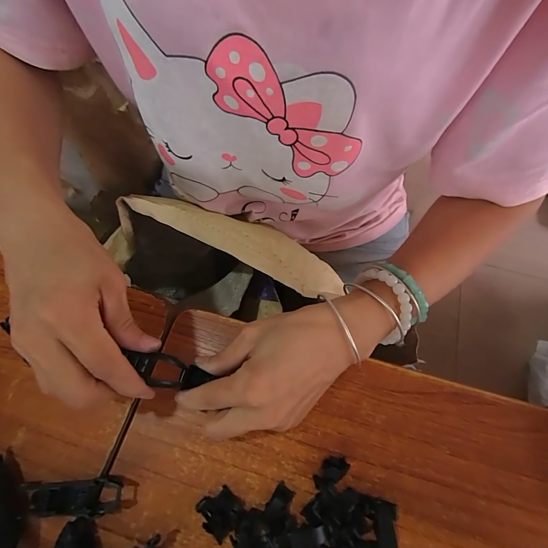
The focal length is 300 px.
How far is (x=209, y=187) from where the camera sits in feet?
0.909

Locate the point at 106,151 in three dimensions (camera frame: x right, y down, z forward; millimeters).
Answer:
(-228, -167, 406)

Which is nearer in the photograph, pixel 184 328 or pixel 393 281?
pixel 393 281

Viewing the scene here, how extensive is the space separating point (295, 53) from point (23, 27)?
0.663 feet

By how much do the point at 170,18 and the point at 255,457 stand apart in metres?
0.265

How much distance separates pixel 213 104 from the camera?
184 mm

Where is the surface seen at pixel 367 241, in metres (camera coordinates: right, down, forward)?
(0.122, -0.043, 0.391)

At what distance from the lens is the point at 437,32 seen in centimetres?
13.0

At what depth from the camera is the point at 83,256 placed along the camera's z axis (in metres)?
0.170

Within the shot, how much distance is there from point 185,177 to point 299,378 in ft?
0.636

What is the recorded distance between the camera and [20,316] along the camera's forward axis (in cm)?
15.1

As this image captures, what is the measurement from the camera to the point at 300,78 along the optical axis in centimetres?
14.8

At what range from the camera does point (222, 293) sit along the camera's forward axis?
374mm

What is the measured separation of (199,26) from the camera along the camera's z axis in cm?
14.3

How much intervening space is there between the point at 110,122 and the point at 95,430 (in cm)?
37.2

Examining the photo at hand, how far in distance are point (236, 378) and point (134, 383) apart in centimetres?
6.1

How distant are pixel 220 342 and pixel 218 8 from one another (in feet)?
0.686

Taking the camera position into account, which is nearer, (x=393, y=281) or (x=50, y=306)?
(x=50, y=306)

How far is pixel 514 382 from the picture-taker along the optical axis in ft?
2.671

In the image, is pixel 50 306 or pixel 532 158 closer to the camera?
pixel 50 306

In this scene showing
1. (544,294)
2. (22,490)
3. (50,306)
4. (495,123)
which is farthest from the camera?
(544,294)

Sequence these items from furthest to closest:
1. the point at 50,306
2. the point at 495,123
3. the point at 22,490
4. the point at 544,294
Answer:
the point at 544,294, the point at 22,490, the point at 495,123, the point at 50,306

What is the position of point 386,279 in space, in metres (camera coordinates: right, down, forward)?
(0.078, 0.004, 0.207)
